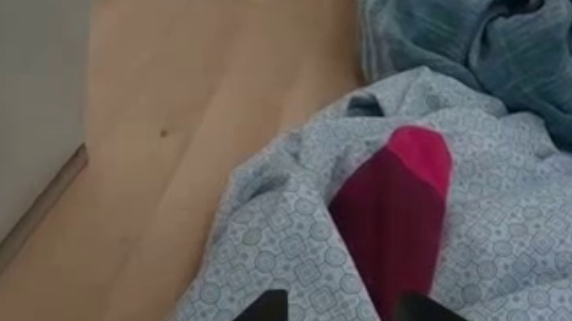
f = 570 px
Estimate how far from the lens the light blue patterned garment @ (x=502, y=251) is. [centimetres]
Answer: 22.6
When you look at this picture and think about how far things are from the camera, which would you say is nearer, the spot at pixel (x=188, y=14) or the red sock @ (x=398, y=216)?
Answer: red sock @ (x=398, y=216)
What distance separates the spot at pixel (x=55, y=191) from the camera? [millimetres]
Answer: 280
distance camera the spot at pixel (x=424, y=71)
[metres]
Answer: 0.337
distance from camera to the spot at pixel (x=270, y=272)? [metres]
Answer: 0.193
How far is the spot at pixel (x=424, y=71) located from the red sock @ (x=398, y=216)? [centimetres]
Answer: 15.0
